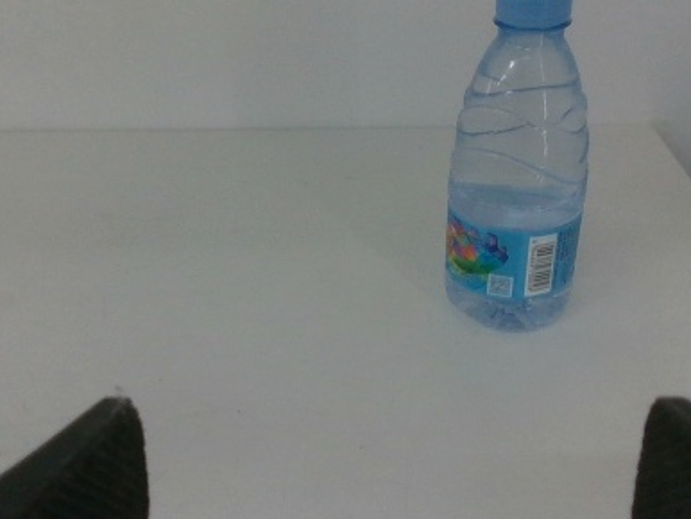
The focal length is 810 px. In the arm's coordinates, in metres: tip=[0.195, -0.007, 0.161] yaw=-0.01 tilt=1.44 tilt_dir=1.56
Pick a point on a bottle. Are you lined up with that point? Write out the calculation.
Bottle: at (518, 172)
Where the gripper would land if it went straight down: below the picture
Offset right in the picture ≈ 0.068 m
Offset up in the picture ≈ 0.243 m
Picture right, in the arm's axes = (cos(yaw), sin(yaw)) = (cos(-0.01), sin(-0.01)) = (1.000, -0.010)
Picture up, in the arm's axes = (-sin(yaw), cos(yaw)) = (0.010, 1.000)
Move = offset right * picture right + offset up * picture up = 0.068 * (1.000, -0.010) + 0.243 * (0.010, 1.000) = (0.070, 0.242) m
Goal = tip + move = (0.195, -0.007) + (0.070, 0.242) = (0.265, 0.235) m
Length of the move = sqrt(0.070^2 + 0.242^2) = 0.252 m
Lined up (within 0.02 m)? 0.252 >= 0.02, so no
